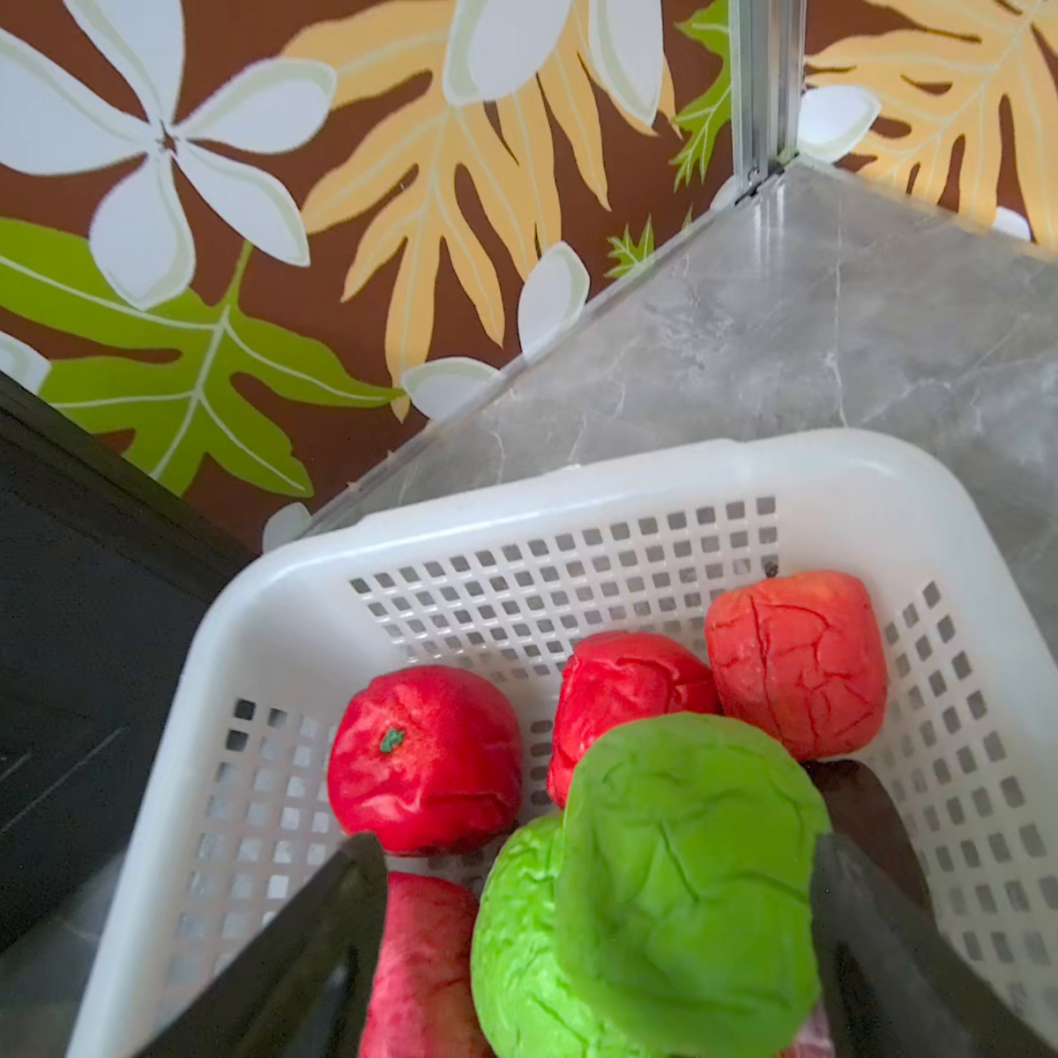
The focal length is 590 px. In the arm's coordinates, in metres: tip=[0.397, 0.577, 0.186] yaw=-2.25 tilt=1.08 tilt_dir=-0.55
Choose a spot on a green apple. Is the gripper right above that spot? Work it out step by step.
Green apple: at (694, 869)
Going straight down, the gripper lands at: (688, 924)
Gap right in the picture ≈ 0.014 m
Gap up in the picture ≈ 0.002 m
Picture right, in the arm's axes = (cos(yaw), sin(yaw)) = (cos(-2.25), sin(-2.25)) = (-0.628, -0.778)
Picture up, in the arm's axes = (-sin(yaw), cos(yaw)) = (0.778, -0.628)
Move = gap right · picture right + gap up · picture up = 0.014 · (-0.628, -0.778) + 0.002 · (0.778, -0.628) = (-0.007, -0.012) m
Goal = tip + move = (0.397, 0.577) + (-0.007, -0.012) = (0.390, 0.565) m
Distance to move = √((-0.007)² + (-0.012)²) = 0.014 m
Lined up (within 0.02 m)? 0.014 < 0.02, so yes
